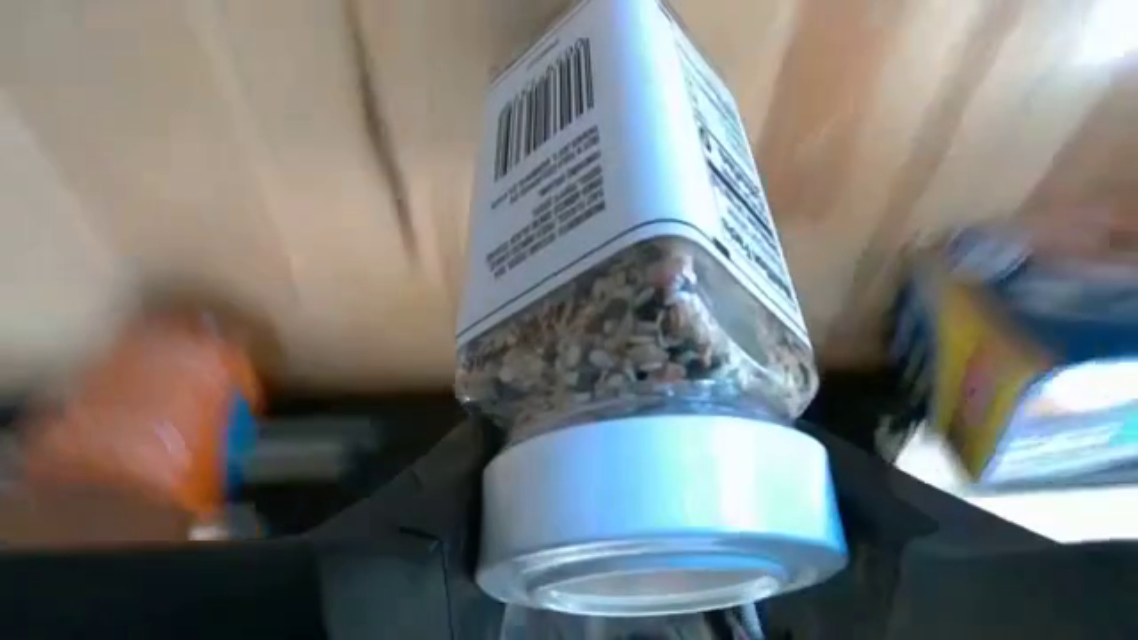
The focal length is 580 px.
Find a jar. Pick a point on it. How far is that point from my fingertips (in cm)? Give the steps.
Where the fingertips would meet: at (635, 419), depth ≈ 10.9 cm
Jar: at (662, 509), depth ≈ 5.9 cm
Forward = object depth − fingertip depth = 5.9 − 10.9 = -5.0 cm
Right of the fingertips ≈ -0.2 cm
Down from the fingertips ≈ 0.1 cm
Straight-line distance = √(forward² + right² + down²) = √((-5.0)² + (-0.2)² + 0.1²) = 5.0 cm
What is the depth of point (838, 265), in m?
0.187
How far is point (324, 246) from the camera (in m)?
0.164
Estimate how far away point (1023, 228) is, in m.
0.166
